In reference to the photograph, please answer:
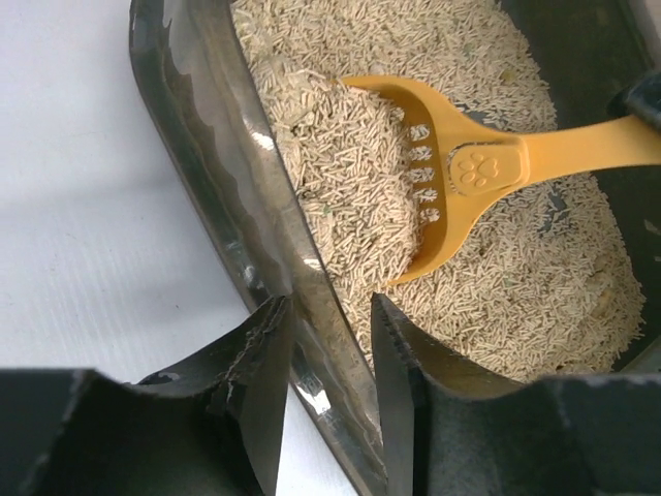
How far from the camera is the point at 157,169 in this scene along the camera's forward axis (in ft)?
0.70

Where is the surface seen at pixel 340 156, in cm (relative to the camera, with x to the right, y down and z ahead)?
(0.5, -4.6, 19.5)

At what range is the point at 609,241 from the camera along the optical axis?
10.76 inches

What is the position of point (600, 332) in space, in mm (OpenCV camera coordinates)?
(179, 53, 266)

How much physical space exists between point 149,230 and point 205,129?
0.09 metres

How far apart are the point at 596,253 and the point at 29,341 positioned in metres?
0.34

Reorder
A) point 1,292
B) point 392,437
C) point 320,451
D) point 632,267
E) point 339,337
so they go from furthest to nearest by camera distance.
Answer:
1. point 632,267
2. point 320,451
3. point 1,292
4. point 339,337
5. point 392,437

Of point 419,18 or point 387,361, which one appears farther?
point 419,18

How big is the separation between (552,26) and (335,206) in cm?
18.8

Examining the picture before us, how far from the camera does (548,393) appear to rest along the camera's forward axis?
3.3 cm

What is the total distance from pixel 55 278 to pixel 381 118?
0.18m

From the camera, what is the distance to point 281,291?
15.7 cm

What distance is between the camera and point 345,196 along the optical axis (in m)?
0.20

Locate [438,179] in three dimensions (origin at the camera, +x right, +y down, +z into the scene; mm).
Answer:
(50, -34, 189)

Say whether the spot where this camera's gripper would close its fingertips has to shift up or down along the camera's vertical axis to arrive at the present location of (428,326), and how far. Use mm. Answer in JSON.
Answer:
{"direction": "down", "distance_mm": 25}

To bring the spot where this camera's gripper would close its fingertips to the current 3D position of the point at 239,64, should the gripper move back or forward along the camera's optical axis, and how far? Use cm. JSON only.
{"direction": "back", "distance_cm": 2.2}

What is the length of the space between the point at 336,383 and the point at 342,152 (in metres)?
0.11

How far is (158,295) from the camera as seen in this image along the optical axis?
0.706 ft

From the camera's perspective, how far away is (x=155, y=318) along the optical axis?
0.705 ft

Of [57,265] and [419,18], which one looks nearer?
[57,265]

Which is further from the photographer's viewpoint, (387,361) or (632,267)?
(632,267)

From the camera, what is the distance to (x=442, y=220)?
19.3cm

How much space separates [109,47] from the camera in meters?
0.21

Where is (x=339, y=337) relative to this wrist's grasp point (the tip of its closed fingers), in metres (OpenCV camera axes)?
(0.003, 0.014, 0.004)

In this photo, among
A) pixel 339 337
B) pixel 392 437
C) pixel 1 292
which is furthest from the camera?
pixel 1 292

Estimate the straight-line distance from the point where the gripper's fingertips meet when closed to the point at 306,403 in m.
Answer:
0.05

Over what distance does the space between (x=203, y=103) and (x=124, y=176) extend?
96 millimetres
